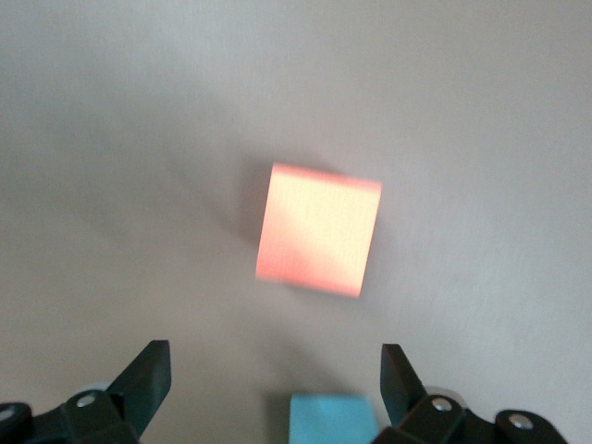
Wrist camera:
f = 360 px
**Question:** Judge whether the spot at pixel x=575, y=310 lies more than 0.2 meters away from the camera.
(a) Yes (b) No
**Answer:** a

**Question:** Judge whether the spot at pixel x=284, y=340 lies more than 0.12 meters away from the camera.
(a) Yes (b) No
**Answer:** a

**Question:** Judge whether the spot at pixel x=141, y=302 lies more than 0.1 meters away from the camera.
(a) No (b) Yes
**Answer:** b

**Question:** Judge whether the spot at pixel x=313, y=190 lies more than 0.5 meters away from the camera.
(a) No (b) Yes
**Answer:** a

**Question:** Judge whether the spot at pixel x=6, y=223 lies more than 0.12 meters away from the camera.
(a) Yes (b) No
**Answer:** a

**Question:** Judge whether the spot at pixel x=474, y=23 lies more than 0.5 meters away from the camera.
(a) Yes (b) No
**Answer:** b

